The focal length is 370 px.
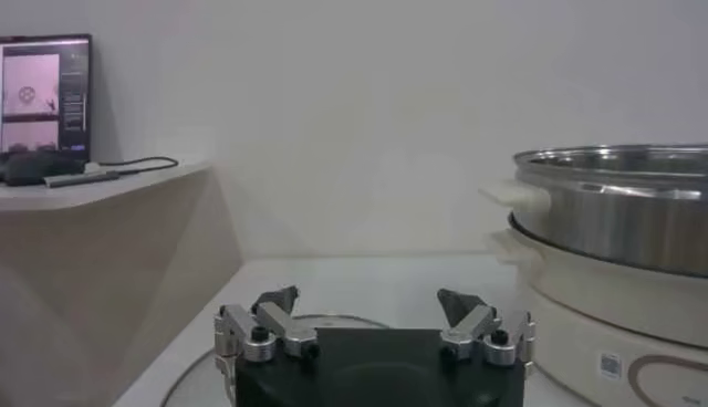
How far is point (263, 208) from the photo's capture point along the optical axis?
2.401ft

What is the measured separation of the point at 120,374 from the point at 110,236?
342mm

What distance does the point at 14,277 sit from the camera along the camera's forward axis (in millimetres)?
840

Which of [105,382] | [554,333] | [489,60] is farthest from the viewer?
[105,382]

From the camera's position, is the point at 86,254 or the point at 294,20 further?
the point at 86,254

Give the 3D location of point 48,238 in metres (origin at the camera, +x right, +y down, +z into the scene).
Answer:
(-0.685, 0.064, 0.809)

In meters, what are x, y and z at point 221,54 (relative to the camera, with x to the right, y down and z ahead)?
(-0.249, -0.291, 0.684)

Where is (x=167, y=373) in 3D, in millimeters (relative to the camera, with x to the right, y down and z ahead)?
(-220, 193, 427)

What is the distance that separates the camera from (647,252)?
27.5 centimetres

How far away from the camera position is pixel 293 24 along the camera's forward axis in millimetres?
661

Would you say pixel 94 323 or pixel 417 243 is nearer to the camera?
pixel 417 243

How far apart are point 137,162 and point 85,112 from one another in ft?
0.575

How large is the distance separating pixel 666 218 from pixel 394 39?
20.39 inches

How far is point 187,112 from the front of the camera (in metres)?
0.711

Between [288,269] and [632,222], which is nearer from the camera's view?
[632,222]

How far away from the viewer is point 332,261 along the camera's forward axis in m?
0.695

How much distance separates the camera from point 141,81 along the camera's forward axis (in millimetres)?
709

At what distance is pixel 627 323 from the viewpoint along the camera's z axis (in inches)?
11.74

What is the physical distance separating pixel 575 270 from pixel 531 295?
2.82 inches

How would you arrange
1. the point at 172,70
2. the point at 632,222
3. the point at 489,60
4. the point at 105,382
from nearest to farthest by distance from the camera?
the point at 632,222, the point at 489,60, the point at 172,70, the point at 105,382

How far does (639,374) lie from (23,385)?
1.255 m

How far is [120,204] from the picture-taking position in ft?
2.513

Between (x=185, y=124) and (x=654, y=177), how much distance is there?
728 millimetres
